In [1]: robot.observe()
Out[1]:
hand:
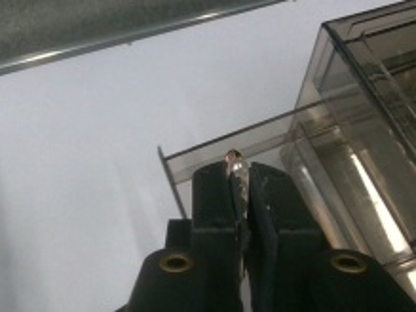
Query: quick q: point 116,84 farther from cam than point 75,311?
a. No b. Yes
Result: b
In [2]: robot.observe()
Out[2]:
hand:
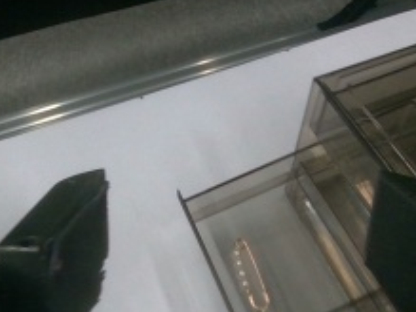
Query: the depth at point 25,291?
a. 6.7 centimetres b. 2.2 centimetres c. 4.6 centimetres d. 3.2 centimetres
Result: a
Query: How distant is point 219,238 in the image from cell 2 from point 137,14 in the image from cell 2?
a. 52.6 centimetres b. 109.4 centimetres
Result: b
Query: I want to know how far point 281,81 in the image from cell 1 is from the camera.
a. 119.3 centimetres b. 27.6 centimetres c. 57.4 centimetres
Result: b
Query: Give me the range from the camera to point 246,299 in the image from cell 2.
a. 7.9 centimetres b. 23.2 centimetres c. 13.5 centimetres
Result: b
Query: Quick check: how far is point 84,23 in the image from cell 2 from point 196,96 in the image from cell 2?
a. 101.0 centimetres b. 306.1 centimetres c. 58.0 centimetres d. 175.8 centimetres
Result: a
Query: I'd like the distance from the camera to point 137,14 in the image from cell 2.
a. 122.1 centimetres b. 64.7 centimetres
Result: a
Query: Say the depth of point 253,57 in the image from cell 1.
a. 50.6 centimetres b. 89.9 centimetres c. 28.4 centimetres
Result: c
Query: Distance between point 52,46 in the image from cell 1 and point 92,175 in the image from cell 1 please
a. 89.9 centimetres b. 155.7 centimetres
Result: a
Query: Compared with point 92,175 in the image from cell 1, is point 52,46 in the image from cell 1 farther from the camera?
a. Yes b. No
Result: a
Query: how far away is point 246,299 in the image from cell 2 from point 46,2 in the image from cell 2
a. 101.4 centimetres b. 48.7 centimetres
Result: a
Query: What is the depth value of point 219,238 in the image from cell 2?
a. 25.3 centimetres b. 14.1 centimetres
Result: a
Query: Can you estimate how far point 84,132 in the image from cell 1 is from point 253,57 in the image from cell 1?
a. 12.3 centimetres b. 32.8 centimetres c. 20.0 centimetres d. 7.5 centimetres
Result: a
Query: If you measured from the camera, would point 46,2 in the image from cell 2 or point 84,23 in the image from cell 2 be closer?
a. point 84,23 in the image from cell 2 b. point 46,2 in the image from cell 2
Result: b
